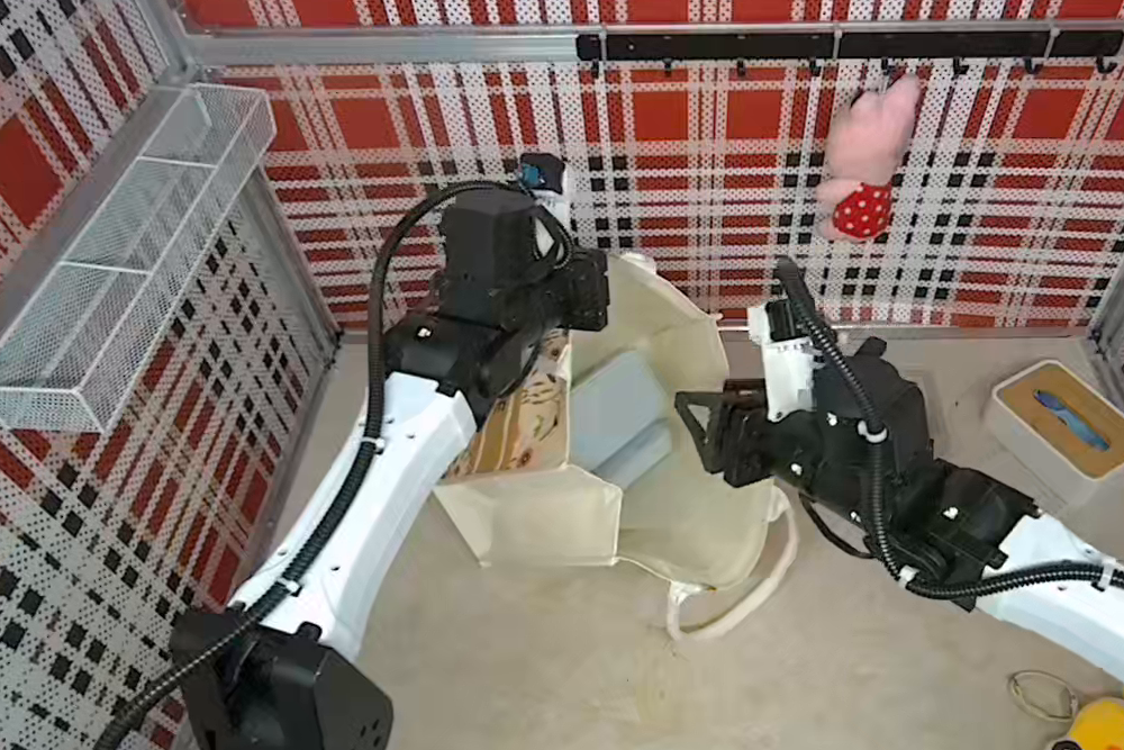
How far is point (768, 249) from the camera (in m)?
1.192
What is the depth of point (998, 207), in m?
1.129
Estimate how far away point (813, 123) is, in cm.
102.7
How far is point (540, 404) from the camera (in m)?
0.829
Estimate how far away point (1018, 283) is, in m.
1.227
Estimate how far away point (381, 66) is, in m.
0.954
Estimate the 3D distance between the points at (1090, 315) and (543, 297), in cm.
94.4
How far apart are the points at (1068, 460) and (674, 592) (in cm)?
54.0
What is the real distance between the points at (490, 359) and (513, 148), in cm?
56.6
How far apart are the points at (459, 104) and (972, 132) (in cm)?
63.6
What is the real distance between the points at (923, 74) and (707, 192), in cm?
30.4
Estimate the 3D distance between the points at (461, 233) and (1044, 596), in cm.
44.6
